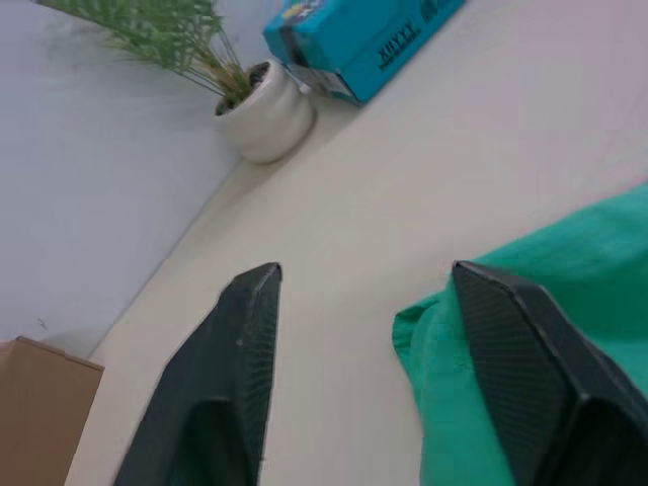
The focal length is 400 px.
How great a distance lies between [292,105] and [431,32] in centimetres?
16.7

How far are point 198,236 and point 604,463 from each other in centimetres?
51.9

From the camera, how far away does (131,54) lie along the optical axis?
1.425 ft

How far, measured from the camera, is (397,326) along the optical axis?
0.218 m

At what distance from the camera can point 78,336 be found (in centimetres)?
48.2

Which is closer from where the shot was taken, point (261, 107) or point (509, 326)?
point (509, 326)

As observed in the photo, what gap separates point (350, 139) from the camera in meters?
0.415

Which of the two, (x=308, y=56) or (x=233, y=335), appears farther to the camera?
(x=308, y=56)

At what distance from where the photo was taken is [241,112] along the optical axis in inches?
16.93

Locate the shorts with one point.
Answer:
(455, 405)

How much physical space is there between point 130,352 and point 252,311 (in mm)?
463

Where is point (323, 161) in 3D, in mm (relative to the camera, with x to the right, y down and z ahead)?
(0, -86, 426)

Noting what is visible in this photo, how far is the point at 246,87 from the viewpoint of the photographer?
44.9 cm

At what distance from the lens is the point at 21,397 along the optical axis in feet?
1.213

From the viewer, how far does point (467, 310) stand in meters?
0.092

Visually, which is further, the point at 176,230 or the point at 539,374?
the point at 176,230

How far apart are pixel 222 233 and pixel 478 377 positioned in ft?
1.437

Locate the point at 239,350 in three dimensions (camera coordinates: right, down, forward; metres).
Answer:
(-0.013, 0.017, 0.062)
